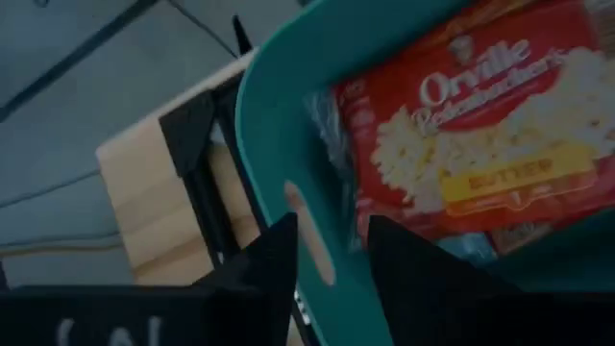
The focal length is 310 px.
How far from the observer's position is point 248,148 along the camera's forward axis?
157mm

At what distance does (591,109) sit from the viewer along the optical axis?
0.523 ft

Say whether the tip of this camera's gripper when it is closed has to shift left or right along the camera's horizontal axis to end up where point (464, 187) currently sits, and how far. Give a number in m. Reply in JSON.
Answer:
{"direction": "right", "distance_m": 0.079}

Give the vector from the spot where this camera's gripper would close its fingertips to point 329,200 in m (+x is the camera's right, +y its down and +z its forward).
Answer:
(0.003, -0.003, 0.096)

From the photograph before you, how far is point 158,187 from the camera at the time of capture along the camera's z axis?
0.306 m

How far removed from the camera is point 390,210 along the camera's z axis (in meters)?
0.193

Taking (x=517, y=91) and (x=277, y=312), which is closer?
(x=277, y=312)

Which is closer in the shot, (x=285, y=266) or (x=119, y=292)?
(x=119, y=292)

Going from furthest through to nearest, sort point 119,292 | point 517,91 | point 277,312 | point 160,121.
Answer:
point 160,121 → point 517,91 → point 277,312 → point 119,292

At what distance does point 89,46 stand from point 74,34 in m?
0.130

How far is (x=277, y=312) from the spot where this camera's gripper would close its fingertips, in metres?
0.046

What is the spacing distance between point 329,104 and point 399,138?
5.0 cm

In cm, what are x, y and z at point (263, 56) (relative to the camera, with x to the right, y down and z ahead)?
(-2.2, -5.7, 14.6)

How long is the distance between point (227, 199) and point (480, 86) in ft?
0.696

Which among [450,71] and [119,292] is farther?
[450,71]

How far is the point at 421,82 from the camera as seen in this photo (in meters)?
0.187

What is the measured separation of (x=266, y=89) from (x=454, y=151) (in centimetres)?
11.3

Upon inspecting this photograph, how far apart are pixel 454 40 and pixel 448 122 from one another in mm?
48

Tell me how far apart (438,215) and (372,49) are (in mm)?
106

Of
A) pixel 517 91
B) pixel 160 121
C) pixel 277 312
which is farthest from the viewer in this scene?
pixel 160 121

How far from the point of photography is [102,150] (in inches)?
13.21

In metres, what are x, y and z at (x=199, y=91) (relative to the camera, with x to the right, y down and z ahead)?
(-0.104, -0.079, 0.291)

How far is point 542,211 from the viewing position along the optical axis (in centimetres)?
16.6

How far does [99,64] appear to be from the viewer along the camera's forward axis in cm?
142.5

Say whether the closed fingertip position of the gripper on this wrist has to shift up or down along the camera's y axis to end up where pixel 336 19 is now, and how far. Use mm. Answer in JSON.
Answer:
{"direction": "up", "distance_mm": 95}

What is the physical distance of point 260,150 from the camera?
0.550ft

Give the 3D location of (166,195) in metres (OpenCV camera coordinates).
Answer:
(-0.139, 0.019, 0.302)
